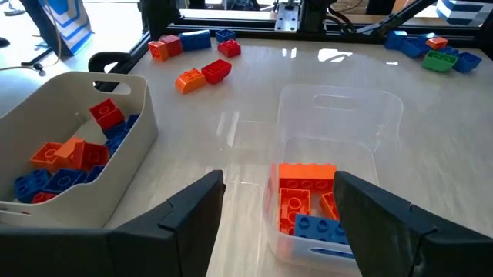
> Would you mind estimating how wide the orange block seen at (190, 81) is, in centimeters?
I'd put it at 4 centimeters.
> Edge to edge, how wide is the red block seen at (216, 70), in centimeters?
My estimate is 4 centimeters.
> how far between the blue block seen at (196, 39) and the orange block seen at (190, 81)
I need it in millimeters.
Approximately 156 millimeters.
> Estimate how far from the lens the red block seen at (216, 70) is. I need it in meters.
It's about 0.45 meters away.
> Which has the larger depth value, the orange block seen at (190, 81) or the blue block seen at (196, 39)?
I think the blue block.
